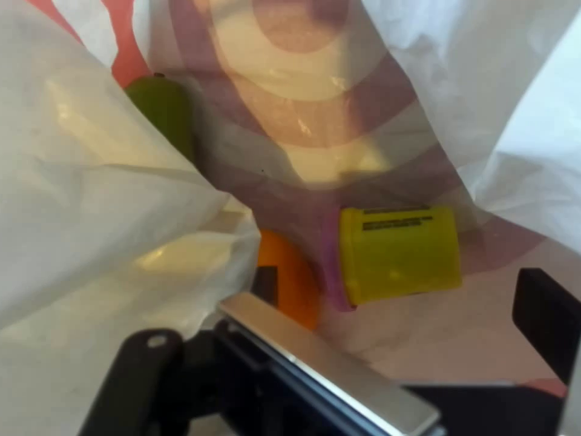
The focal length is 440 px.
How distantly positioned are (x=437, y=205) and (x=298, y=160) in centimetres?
7.4

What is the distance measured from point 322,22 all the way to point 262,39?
0.030 m

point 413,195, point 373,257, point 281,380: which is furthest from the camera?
point 413,195

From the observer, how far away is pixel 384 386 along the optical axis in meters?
0.082

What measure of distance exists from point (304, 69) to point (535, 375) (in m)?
0.201

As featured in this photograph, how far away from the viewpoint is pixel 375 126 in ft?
0.679

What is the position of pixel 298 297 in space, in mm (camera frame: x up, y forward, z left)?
(-43, 237, -4)

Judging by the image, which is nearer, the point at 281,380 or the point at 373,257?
the point at 281,380

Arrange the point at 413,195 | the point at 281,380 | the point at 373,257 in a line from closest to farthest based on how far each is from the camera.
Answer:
1. the point at 281,380
2. the point at 373,257
3. the point at 413,195

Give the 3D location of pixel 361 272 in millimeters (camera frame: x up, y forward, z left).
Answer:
(-23, 188, -30)

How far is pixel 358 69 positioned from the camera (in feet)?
0.651

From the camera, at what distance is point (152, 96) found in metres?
0.220

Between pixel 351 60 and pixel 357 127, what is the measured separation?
0.100 ft

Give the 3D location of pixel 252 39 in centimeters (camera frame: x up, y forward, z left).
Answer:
(8.4, 21.1, 1.8)

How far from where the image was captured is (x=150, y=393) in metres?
0.086

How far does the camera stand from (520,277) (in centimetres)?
15.5

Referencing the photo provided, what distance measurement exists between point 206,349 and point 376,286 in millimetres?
97

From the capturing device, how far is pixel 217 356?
108 mm

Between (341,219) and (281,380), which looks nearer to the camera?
(281,380)

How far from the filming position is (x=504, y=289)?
0.219 meters

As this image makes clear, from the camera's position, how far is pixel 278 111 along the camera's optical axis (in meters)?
0.222

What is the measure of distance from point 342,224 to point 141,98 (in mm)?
116

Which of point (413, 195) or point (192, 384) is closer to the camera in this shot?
point (192, 384)
